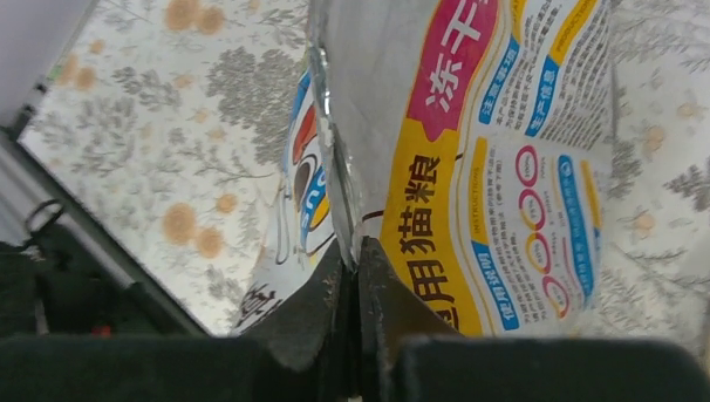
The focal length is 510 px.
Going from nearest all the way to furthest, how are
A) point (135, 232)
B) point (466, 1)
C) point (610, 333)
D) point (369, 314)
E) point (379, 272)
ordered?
point (369, 314), point (379, 272), point (466, 1), point (610, 333), point (135, 232)

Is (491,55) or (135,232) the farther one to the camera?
(135,232)

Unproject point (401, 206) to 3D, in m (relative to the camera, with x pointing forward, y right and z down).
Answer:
(0.160, 0.015, 0.002)

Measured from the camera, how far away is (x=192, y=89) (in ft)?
1.626

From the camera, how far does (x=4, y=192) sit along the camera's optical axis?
0.582 m

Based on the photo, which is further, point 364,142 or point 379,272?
point 364,142

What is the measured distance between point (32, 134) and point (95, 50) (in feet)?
0.408

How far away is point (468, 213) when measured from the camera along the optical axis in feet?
0.593

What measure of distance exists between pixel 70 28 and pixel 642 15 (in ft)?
1.954

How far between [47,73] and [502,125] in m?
0.607

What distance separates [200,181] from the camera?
1.563 feet

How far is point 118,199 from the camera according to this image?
513 mm

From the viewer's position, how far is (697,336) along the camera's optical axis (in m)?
0.314

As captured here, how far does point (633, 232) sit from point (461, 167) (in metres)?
0.218

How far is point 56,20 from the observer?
0.612 m

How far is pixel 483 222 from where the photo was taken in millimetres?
185

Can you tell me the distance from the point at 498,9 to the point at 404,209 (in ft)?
0.272

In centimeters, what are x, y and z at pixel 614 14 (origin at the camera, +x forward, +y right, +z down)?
(35.7, 18.7, -13.4)

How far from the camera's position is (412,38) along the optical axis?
158 millimetres

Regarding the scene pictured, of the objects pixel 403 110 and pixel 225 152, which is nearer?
pixel 403 110

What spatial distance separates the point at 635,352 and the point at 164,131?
20.42 inches

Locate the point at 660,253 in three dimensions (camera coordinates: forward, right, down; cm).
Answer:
(32.7, 19.9, 3.4)

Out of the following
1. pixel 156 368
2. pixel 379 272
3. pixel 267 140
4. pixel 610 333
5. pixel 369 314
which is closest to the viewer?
pixel 156 368
